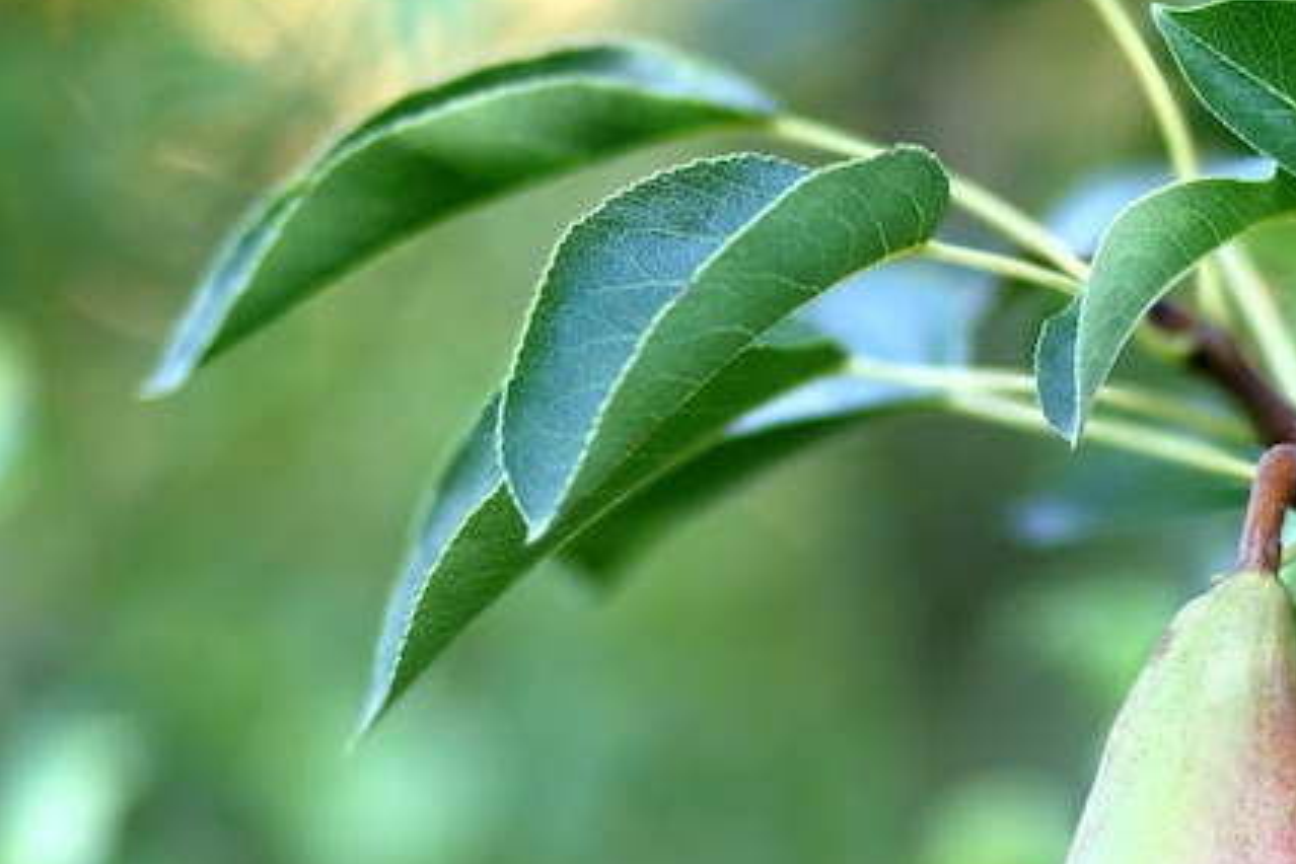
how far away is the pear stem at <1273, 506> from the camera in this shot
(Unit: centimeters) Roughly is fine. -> around 46 cm
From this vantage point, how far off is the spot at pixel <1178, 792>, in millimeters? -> around 441 mm
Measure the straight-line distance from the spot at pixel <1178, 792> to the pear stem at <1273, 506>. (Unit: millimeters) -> around 41 mm
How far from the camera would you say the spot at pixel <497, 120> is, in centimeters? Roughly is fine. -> around 56 cm
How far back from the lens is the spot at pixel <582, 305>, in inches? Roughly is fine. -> around 18 in
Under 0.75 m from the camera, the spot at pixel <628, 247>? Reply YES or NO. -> YES
